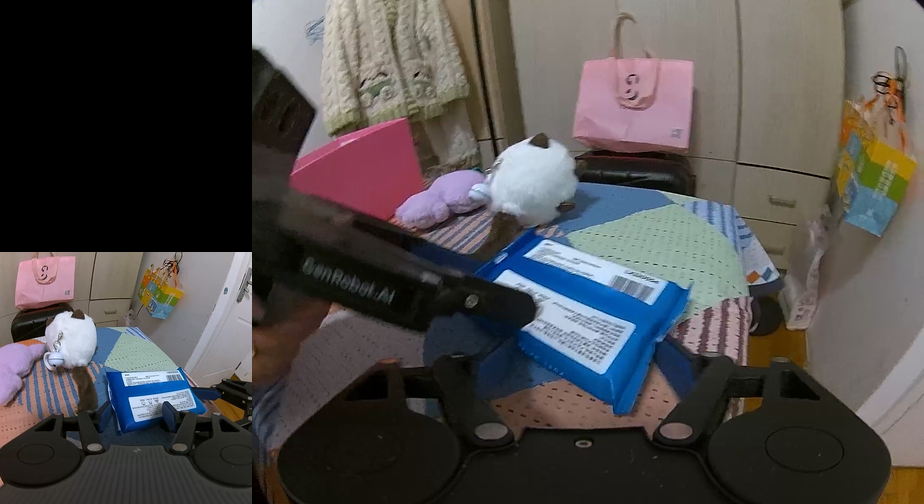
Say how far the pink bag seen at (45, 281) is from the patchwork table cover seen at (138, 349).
63.3 cm.
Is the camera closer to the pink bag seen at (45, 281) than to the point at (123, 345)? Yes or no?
No.
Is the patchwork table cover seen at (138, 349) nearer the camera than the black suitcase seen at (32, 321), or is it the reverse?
The patchwork table cover.
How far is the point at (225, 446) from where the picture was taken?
5.2 cm.
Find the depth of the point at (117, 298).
93.0 cm.
